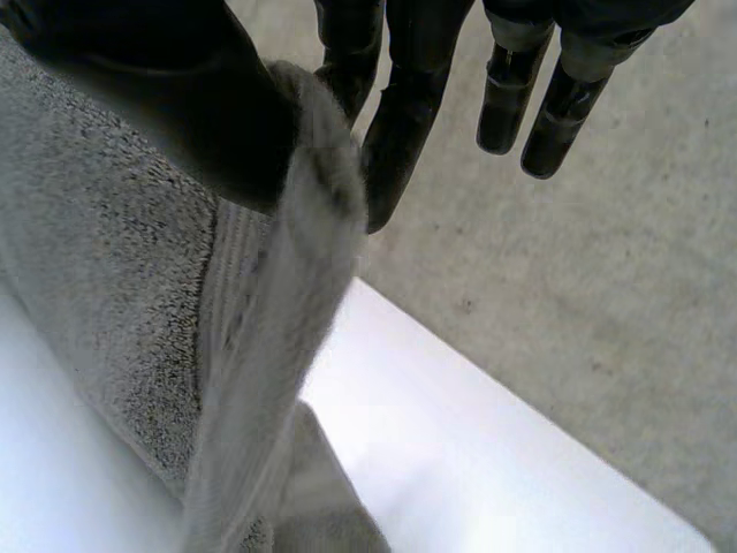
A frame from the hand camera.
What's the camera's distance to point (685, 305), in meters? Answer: 0.585 m
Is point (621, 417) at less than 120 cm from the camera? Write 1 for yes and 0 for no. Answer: 1
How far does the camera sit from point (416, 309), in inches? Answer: 30.5 in
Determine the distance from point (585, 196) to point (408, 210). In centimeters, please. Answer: 27.4 cm
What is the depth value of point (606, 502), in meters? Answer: 0.561 m
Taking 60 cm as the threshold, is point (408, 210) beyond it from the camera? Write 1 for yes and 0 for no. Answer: 1
